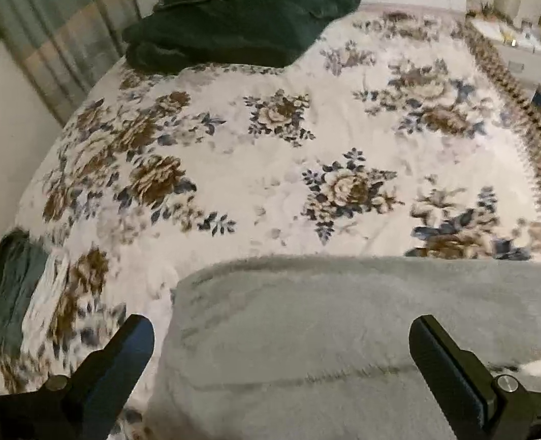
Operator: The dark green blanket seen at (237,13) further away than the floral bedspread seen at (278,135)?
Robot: Yes.
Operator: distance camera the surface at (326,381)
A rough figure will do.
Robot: 45 cm.
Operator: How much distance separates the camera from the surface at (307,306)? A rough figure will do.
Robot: 53 cm.
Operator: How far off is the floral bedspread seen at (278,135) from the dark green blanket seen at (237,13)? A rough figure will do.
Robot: 56 cm.
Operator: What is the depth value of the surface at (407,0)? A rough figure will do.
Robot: 111 cm.
